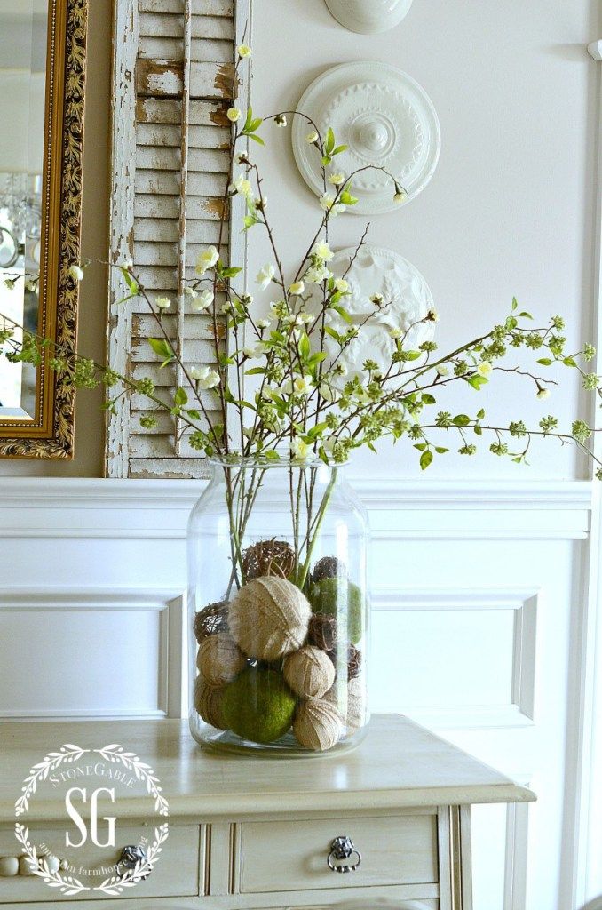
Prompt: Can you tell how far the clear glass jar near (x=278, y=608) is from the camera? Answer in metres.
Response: Somewhere near 1.890 metres.

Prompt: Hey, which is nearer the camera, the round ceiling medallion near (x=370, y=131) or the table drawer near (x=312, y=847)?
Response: Closer: the table drawer

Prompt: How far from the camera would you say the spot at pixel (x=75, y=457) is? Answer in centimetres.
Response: Approximately 230.7 centimetres.

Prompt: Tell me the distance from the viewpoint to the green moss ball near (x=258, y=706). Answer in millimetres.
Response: Estimated at 1896 millimetres.

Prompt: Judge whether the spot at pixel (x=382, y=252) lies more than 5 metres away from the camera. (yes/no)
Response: No

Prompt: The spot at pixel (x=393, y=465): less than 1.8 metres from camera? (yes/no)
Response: No

